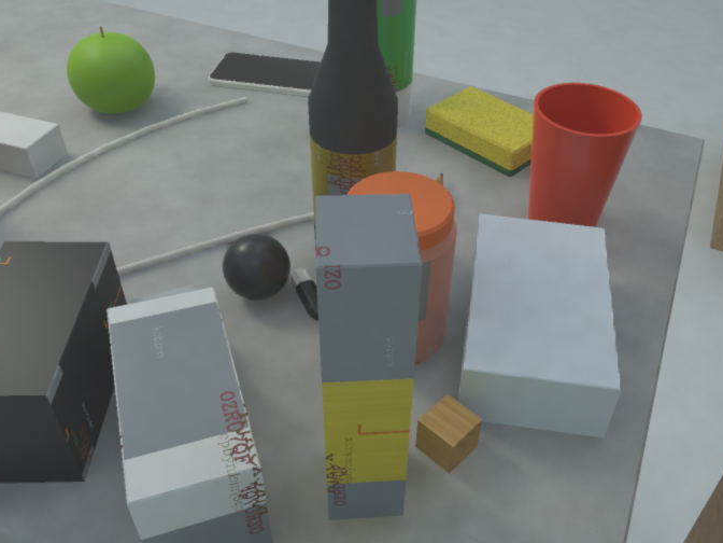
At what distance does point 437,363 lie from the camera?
501 mm

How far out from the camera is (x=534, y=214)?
1.965 feet

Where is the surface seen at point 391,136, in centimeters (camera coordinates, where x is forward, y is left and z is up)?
(49.0, -2.0, 9.0)

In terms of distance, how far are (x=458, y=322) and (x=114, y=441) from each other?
0.241 meters

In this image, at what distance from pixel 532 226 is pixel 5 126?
1.522 ft

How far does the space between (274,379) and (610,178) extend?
0.959ft

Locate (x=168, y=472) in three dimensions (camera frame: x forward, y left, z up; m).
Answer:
(0.353, 0.091, -0.095)

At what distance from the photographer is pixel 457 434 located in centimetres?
42.4

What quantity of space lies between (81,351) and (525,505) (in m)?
0.269

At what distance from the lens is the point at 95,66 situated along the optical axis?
2.266ft

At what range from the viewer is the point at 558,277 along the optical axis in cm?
49.5

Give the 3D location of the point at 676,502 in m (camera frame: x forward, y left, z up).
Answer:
(1.253, -0.550, -0.404)

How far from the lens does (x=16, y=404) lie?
38.7 cm

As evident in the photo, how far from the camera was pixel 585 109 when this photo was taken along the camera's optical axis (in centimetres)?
58.3

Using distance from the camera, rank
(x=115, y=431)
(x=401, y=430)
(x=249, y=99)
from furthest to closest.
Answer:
1. (x=249, y=99)
2. (x=115, y=431)
3. (x=401, y=430)

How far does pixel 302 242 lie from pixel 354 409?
266mm

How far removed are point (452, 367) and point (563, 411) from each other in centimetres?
8.5

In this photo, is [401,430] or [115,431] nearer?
[401,430]

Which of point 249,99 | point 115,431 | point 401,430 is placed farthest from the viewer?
point 249,99

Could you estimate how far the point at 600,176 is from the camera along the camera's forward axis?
1.787ft

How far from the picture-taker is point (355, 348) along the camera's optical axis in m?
0.320

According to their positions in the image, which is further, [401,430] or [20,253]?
[20,253]
